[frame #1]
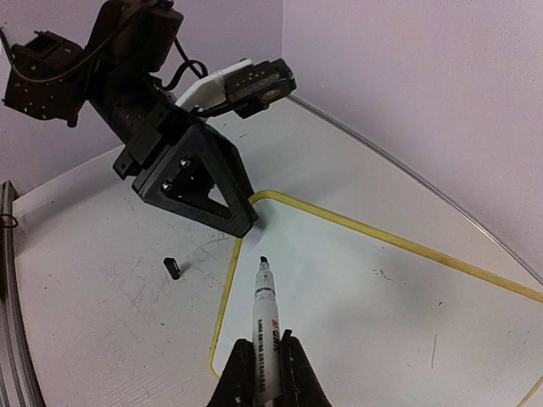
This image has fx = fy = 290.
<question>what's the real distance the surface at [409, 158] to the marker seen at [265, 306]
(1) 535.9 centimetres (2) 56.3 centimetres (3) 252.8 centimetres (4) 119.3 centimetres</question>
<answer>2</answer>
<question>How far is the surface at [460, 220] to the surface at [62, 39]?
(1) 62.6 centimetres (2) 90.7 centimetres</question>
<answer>1</answer>
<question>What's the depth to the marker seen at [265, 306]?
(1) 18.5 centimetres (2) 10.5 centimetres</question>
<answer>2</answer>
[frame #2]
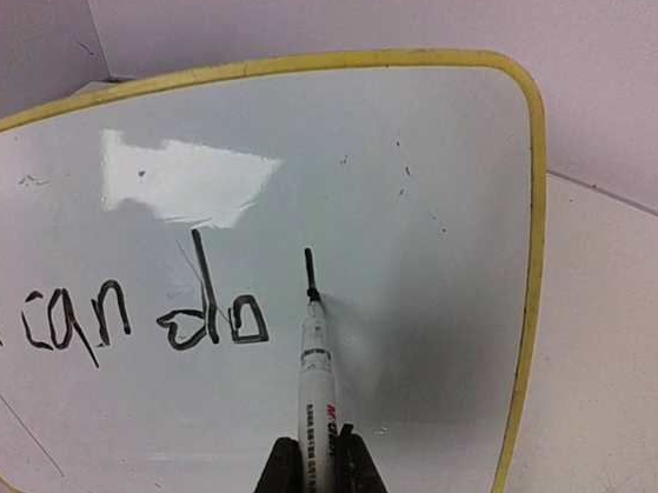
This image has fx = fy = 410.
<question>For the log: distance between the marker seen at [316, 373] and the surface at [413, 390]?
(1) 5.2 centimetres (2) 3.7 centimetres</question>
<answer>1</answer>
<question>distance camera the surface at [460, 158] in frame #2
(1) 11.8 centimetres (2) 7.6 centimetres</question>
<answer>1</answer>
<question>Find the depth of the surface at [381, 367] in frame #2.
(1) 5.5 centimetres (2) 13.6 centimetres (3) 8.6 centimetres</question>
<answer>2</answer>
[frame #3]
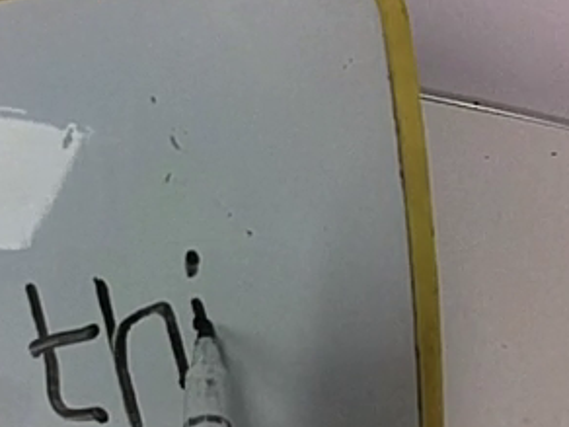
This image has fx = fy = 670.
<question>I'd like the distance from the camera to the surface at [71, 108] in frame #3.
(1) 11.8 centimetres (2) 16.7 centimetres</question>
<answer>1</answer>
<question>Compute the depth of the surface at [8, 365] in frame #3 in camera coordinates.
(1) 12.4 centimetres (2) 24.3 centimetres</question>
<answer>1</answer>
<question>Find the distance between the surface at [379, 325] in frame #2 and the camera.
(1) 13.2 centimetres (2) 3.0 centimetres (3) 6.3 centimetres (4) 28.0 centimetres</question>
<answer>1</answer>
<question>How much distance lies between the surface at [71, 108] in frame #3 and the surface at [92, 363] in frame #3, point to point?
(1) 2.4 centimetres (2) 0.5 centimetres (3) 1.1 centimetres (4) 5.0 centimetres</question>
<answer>4</answer>
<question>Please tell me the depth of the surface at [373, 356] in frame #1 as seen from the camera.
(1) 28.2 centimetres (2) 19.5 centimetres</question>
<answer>2</answer>
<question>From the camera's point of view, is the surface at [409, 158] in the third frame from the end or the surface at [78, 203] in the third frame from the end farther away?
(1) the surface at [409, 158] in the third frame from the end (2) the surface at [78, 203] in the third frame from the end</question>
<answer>1</answer>
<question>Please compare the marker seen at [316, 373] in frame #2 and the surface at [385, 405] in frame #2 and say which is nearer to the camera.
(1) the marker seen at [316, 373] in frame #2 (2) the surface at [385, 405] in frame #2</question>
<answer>1</answer>
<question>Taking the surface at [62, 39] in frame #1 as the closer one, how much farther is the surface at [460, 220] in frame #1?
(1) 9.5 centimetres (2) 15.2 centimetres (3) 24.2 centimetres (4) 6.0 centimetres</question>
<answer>3</answer>
